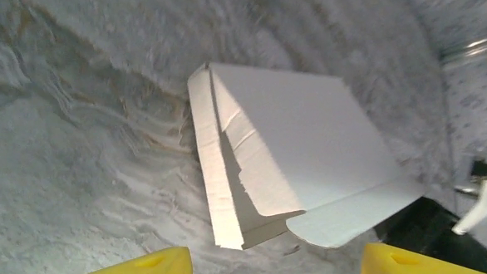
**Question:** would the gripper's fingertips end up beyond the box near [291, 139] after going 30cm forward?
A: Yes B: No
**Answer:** A

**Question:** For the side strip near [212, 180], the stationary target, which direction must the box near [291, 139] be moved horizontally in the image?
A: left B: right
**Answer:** A

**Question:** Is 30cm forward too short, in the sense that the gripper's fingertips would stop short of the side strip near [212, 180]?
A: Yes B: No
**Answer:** B

